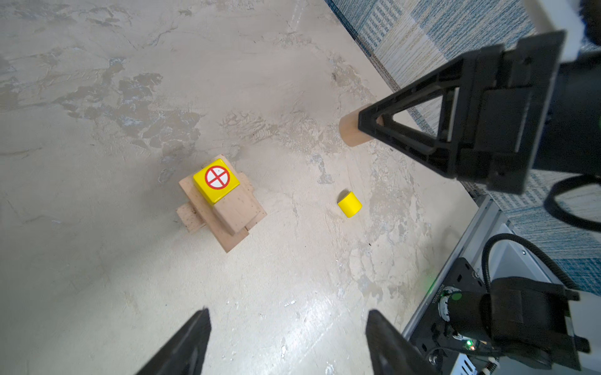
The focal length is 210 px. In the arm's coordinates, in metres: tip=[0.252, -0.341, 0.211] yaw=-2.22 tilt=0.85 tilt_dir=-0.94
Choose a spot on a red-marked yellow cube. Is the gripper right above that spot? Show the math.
Red-marked yellow cube: at (216, 180)
Going straight down, the gripper lands at: (238, 274)
Error right in the picture ≈ -0.037 m
Error up in the picture ≈ 0.079 m
Picture right, in the arm's axes = (cos(yaw), sin(yaw)) = (cos(-2.22), sin(-2.22)) = (-0.605, -0.797)
Picture up, in the arm's axes = (-sin(yaw), cos(yaw)) = (0.797, -0.605)
Move = error right · picture right + error up · picture up = -0.037 · (-0.605, -0.797) + 0.079 · (0.797, -0.605) = (0.085, -0.018) m
Target = tip + move = (0.252, -0.341) + (0.085, -0.018) = (0.337, -0.359) m
Distance to move = √(0.085² + (-0.018)²) = 0.087 m
Lined up (within 0.02 m)? 0.087 ≥ 0.02, so no
